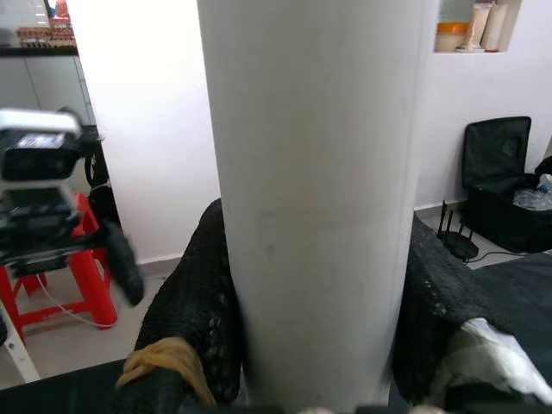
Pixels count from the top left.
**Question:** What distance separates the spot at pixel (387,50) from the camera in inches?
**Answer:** 2.0 in

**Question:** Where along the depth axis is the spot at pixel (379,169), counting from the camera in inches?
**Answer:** 2.1 in

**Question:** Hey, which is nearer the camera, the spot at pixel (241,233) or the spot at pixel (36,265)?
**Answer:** The spot at pixel (241,233)

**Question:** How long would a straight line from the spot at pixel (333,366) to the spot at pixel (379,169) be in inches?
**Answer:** 1.4 in

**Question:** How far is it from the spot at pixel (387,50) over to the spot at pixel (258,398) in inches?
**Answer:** 2.7 in

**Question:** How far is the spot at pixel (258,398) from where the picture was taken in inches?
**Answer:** 2.7 in

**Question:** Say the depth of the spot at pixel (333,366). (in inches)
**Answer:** 2.4 in

